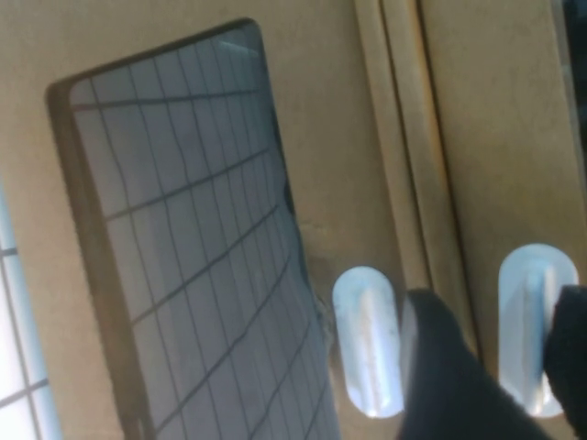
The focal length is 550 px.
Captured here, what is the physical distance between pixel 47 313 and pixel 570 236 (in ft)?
0.519

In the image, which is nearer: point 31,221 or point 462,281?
point 462,281

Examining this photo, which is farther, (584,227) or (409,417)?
(584,227)

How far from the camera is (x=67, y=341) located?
0.186 meters

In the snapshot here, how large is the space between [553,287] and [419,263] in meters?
0.030

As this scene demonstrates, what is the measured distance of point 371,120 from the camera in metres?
0.136

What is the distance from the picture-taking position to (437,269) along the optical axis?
13.4 centimetres

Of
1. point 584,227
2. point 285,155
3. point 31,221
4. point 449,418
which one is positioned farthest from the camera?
point 31,221

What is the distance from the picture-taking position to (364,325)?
0.467 feet

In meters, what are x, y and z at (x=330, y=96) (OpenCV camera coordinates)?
(0.011, -0.032, 0.139)

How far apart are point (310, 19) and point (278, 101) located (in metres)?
0.021

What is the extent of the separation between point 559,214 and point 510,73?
0.033m

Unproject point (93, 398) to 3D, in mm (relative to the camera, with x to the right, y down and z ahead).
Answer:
(-64, 57, 185)

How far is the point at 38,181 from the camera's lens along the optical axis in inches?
7.01

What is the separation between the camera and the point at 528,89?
4.79 inches

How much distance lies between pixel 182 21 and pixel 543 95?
0.092m

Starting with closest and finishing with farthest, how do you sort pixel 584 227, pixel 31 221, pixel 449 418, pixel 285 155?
pixel 449 418
pixel 584 227
pixel 285 155
pixel 31 221

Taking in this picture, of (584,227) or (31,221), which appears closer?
(584,227)

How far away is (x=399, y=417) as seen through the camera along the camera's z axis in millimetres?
146

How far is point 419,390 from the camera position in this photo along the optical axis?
7.7 cm

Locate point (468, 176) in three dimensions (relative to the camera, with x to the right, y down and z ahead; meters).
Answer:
(0.042, -0.012, 0.130)

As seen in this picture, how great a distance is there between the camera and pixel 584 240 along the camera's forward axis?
122mm
